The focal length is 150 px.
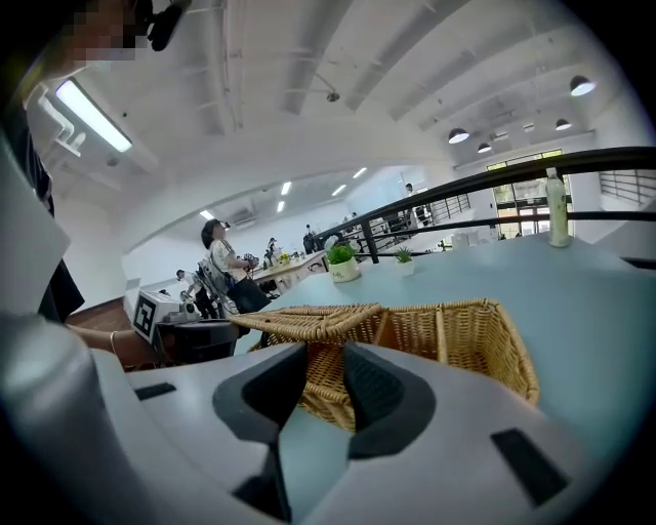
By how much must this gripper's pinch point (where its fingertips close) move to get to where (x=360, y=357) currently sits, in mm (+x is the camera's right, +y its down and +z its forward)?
(25, -3, -31)

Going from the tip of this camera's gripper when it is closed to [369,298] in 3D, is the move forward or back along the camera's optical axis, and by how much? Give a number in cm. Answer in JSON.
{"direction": "forward", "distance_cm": 30.5}

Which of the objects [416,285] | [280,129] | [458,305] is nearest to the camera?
[458,305]

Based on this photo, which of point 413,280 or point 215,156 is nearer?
point 413,280

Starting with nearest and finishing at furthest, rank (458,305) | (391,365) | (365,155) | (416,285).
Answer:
(391,365) → (458,305) → (416,285) → (365,155)

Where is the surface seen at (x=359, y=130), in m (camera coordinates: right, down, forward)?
(0.769, -3.277, 3.041)

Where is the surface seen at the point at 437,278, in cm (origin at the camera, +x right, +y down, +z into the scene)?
(29.2, 3.5, 36.4)

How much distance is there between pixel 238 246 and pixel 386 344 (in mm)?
5401

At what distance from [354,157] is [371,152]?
1.951ft

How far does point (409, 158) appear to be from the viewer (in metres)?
3.702

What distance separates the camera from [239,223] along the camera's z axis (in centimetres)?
453.4

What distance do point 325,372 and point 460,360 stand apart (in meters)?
0.192

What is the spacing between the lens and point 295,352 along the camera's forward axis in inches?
3.27

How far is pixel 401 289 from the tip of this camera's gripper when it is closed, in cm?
34.9

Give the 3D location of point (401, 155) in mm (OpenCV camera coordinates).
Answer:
(2071, -3098, 3592)

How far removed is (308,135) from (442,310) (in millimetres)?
3722

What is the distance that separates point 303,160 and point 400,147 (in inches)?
117.07

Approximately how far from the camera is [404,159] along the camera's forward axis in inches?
143.07

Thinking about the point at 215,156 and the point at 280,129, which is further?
the point at 280,129

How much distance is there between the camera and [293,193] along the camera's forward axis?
4.937 metres

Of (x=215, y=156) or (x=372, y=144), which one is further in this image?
(x=372, y=144)

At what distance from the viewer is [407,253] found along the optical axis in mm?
450

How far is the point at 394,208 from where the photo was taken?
107.5 cm

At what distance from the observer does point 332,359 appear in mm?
237

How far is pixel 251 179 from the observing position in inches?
92.93

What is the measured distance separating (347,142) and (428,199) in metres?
3.253

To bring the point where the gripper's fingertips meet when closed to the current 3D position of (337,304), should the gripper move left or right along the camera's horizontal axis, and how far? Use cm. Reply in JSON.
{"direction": "right", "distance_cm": 3.7}
